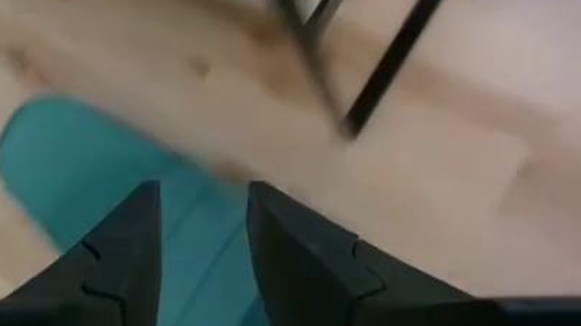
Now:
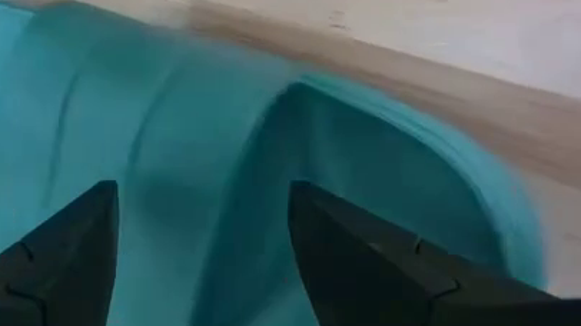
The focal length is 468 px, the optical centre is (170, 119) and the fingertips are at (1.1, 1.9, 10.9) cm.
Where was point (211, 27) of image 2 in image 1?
[228, 172]
